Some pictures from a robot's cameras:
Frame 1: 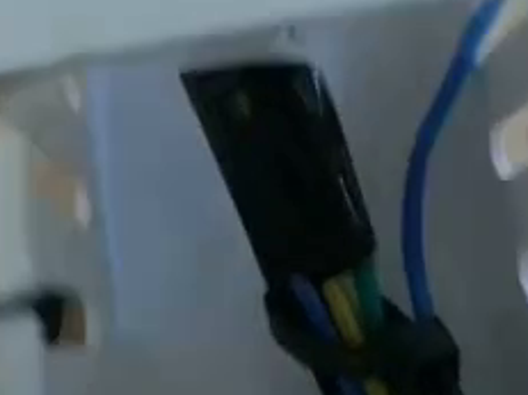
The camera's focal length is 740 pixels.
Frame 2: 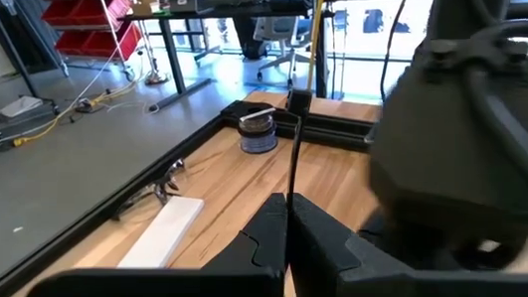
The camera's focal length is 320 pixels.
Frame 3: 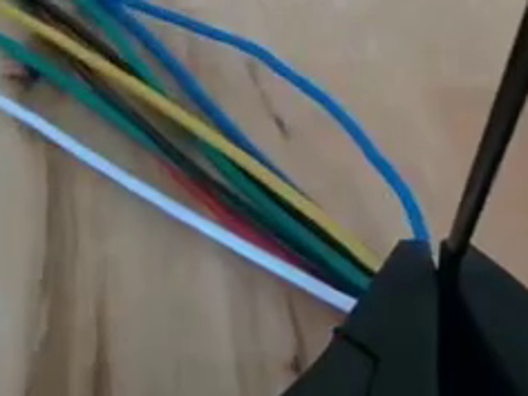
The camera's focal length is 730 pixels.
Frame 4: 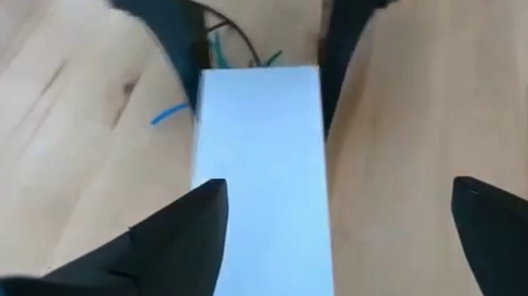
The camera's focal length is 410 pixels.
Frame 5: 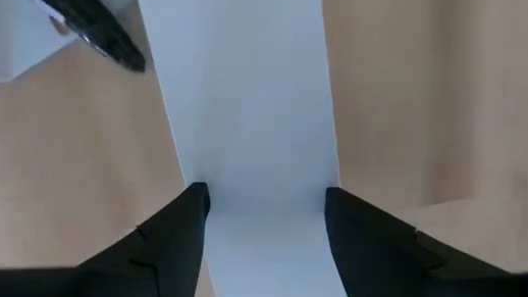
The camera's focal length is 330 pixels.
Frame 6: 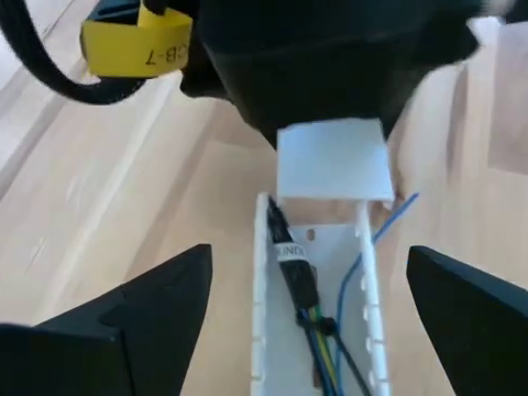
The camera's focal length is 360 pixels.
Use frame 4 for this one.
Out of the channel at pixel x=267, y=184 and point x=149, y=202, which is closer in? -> channel at pixel x=267, y=184
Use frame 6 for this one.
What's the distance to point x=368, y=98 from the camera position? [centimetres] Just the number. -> 9.3
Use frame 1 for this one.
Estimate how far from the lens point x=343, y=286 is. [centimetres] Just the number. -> 8.6
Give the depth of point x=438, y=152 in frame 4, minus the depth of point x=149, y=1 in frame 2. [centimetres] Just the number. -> -220.2
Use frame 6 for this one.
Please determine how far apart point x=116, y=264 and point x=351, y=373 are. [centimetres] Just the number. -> 14.6
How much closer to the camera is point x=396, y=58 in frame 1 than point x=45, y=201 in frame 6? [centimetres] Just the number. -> 12.1
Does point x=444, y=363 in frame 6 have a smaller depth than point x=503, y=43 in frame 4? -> Yep
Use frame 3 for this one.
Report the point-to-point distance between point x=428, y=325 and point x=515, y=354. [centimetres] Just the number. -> 1.0
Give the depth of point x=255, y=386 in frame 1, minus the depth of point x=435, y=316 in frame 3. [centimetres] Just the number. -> 3.3
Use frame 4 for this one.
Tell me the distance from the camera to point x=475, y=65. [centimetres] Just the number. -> 22.9
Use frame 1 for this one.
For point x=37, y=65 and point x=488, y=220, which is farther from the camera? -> point x=488, y=220
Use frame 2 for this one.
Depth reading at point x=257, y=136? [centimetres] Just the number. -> 55.8
